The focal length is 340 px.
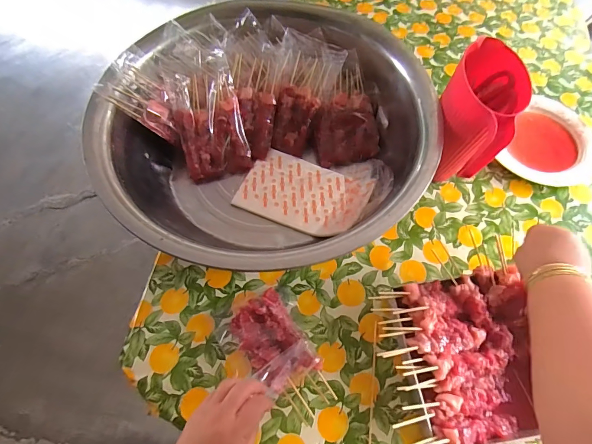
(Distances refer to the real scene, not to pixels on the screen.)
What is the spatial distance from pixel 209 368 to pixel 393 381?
0.964 ft

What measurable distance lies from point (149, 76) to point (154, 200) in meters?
0.250

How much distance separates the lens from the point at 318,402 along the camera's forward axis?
526 mm

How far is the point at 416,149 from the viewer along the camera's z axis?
591 mm

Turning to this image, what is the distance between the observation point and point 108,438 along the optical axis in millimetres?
1103

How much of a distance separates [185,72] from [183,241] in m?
0.384

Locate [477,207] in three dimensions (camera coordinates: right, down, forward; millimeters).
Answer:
(364, -28, 683)

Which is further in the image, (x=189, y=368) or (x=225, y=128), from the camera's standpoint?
(x=225, y=128)

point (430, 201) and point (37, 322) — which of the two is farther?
point (37, 322)

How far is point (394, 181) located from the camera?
0.599 meters

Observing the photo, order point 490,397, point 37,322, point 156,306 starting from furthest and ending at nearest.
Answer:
point 37,322 > point 156,306 > point 490,397

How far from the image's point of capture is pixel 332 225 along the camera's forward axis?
630 millimetres

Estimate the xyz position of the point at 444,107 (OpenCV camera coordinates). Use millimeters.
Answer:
(254, -195, 584)

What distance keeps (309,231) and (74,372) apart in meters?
1.157

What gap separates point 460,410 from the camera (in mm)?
485

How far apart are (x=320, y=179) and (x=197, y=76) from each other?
32.1 cm

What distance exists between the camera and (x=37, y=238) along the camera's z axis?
1.329 metres

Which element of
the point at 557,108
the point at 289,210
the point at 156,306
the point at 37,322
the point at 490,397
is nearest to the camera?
the point at 490,397

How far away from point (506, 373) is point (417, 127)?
1.398 feet

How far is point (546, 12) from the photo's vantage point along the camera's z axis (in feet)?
3.163

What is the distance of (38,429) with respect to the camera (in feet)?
3.650

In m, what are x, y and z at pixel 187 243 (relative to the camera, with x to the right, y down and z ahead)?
(-0.153, 0.031, 0.481)

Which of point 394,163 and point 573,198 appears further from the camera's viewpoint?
point 573,198
